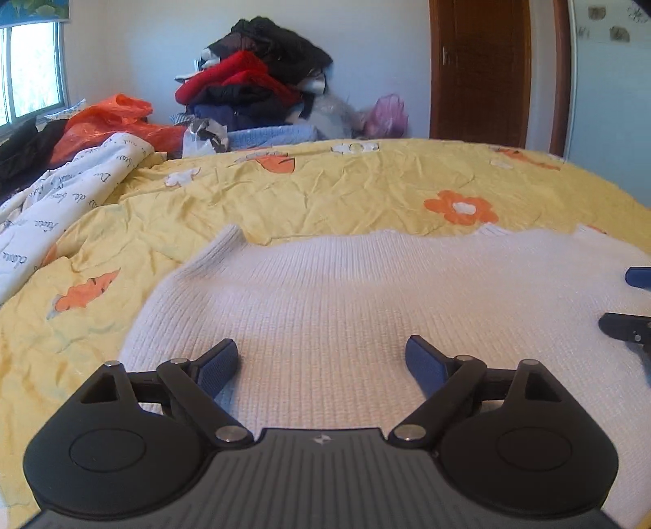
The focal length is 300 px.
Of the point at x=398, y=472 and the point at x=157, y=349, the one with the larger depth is the point at x=157, y=349.
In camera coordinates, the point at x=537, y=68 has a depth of one hundred fifty-six centimetres.
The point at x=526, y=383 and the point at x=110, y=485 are eleven centimetres apart.
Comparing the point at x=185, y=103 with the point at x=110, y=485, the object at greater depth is the point at x=185, y=103.
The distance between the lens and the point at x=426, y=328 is seventeen centimetres.
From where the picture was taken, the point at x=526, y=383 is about seven centimetres away.
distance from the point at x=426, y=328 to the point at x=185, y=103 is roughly one hundred eighty-six centimetres
